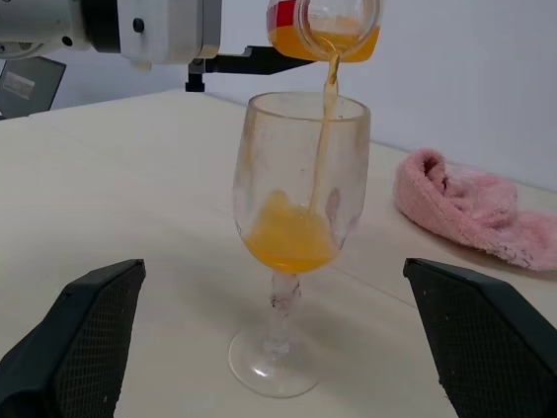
How wide does the hand have to open to take the drink @ (287, 238)? Roughly is fine. Don't use digits.
Forty-six millimetres
What's the range from the camera to the bottle @ (310, 29)? Roughly is fine. Don't use digits.
One hundred ninety-two millimetres
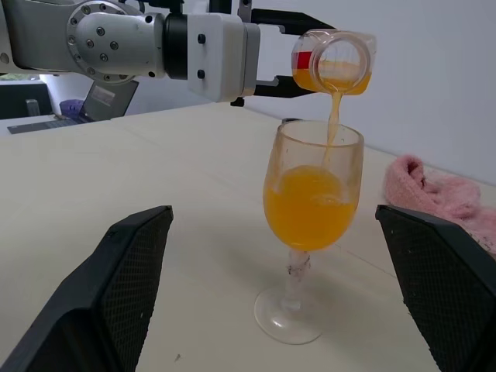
How wide does the hand have to open to take the bottle @ (331, 60)? Roughly is fine. Don't use digits.
Forty millimetres
What's the range from the camera to the pink cloth @ (450, 198)? Roughly is fine. Don't use digits.
Four hundred eight millimetres
